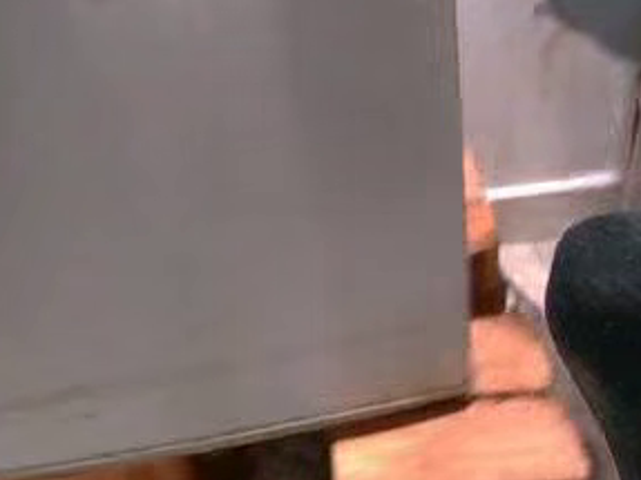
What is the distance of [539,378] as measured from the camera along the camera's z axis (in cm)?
83.5

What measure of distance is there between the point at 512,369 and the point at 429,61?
0.347 m

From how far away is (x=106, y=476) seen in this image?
34.48 inches

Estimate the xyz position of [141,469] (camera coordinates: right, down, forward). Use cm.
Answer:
(-17.5, 22.4, 87.8)

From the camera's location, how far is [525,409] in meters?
0.812

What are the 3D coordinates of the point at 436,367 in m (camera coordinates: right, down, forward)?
(0.097, 0.109, 0.800)

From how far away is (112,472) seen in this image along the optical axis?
87.3 cm

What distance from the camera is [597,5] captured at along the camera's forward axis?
67.8 centimetres

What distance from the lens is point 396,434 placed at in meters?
0.799

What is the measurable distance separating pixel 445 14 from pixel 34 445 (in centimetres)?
52.1

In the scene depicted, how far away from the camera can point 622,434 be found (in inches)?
3.70

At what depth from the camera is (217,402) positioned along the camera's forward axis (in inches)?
31.34

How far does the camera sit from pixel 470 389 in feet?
2.699

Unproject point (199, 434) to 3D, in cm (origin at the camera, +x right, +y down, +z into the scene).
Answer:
(-11.0, 17.5, 81.6)
